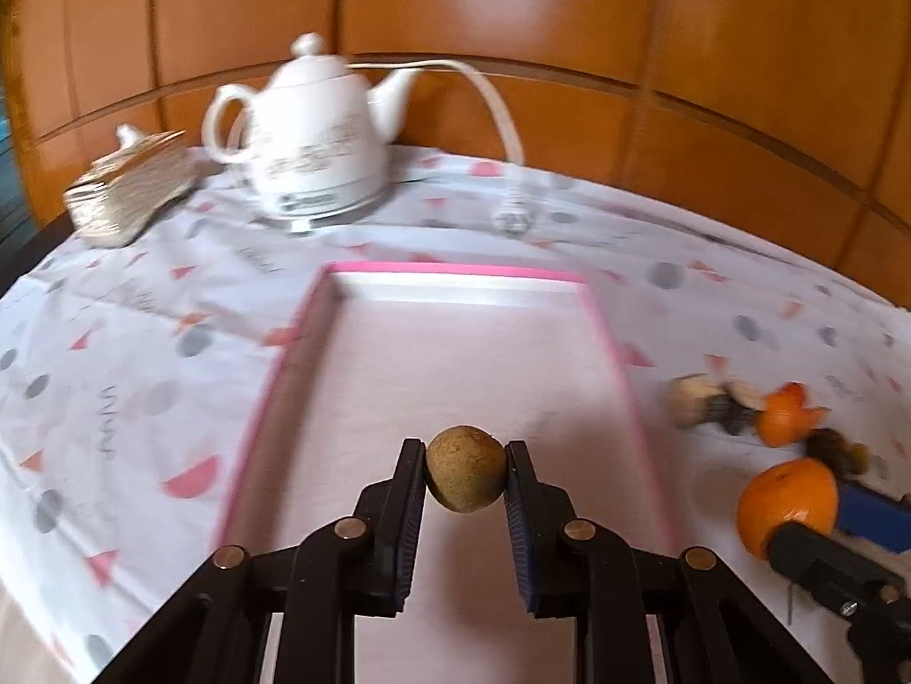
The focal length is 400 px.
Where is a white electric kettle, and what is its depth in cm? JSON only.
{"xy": [317, 131], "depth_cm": 30.7}
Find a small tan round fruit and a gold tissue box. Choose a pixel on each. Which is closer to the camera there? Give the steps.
Small tan round fruit: pixel (463, 457), depth: about 10.5 cm
Gold tissue box: pixel (149, 161), depth: about 35.3 cm
Compare the depths: 10.5 < 35.3
Answer: small tan round fruit
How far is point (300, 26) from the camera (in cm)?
37.0
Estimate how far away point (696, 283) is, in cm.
32.8
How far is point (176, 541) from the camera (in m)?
0.144
